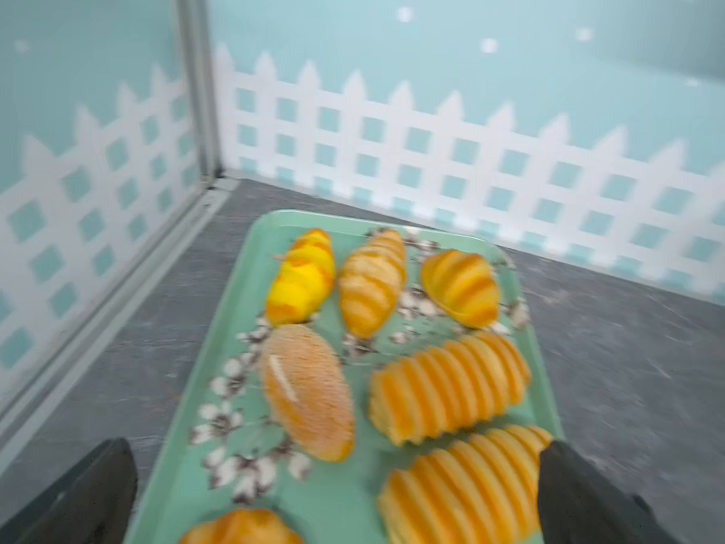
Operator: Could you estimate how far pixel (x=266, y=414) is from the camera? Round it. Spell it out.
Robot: fourteen inches
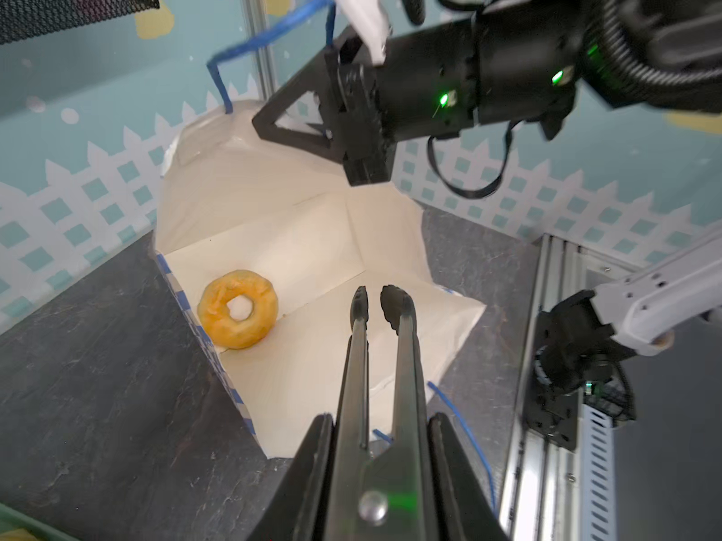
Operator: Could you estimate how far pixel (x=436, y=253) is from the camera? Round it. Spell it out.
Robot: twenty-four inches
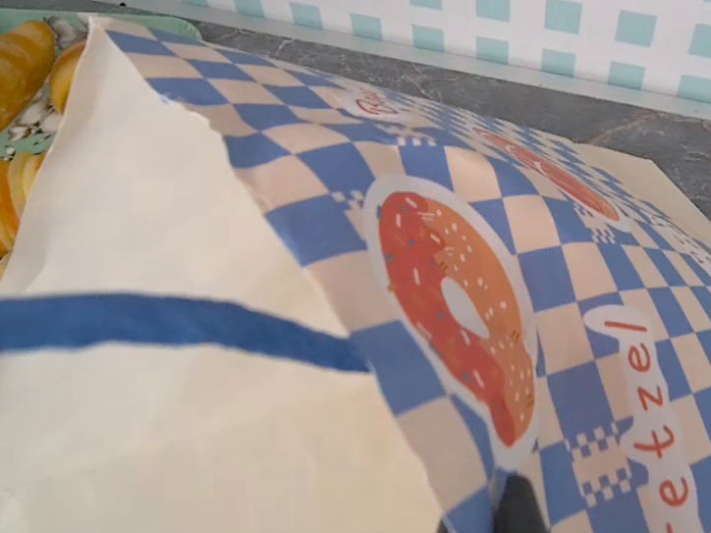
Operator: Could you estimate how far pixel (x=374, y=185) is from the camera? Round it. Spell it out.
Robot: five inches
